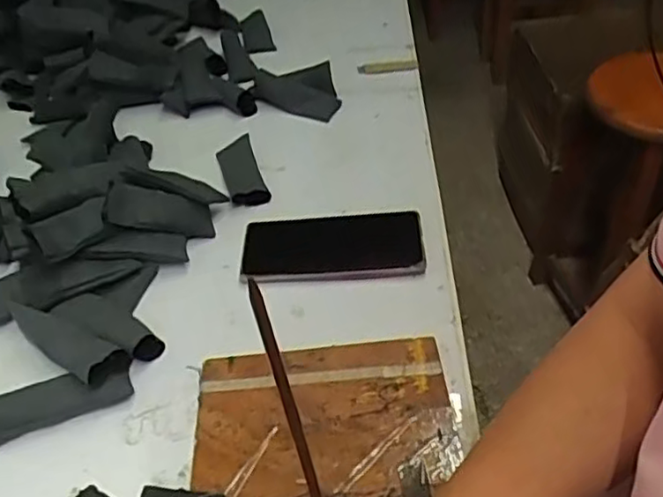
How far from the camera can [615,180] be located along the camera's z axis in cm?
154.5

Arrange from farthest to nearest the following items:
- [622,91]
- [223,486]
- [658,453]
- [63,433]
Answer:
1. [622,91]
2. [63,433]
3. [223,486]
4. [658,453]

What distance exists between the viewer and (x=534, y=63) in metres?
1.522

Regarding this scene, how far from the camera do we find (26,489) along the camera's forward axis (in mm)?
453

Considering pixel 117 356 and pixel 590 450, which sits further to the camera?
pixel 117 356

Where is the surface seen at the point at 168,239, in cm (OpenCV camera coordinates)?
(-14.7, -0.8, 59.5)

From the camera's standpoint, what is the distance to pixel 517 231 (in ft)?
5.965

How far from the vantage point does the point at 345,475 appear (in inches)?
16.74

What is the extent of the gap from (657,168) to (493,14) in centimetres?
130.3

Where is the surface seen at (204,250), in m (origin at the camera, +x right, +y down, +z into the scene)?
(-0.118, 0.002, 0.608)

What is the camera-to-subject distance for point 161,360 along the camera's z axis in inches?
20.55

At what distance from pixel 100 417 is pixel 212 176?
0.318 meters

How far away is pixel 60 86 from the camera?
80.0 cm

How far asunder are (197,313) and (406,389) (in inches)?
7.50

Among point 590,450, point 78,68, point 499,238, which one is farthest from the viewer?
point 499,238

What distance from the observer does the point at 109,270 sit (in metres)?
0.566

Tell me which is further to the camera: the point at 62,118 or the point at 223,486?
the point at 62,118

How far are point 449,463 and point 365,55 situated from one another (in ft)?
1.911

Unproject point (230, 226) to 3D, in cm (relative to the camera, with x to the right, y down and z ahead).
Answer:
(-9.6, -2.1, 62.7)

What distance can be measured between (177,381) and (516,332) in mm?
1114

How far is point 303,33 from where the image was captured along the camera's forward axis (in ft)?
3.077

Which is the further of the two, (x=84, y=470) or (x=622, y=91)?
(x=622, y=91)

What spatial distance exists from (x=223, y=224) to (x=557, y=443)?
0.381 m
